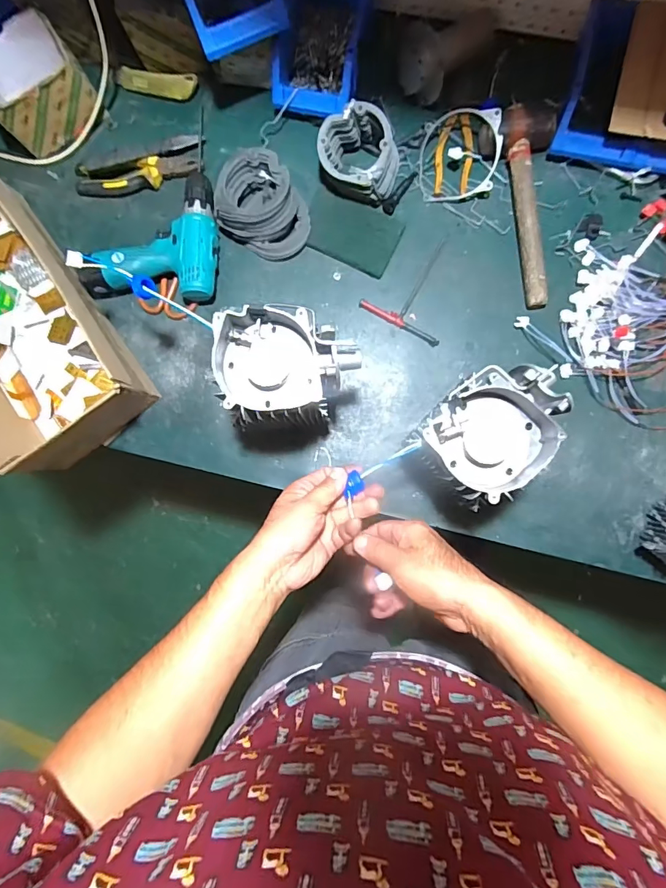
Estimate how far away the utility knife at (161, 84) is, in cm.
69.0
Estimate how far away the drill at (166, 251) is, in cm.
66.3
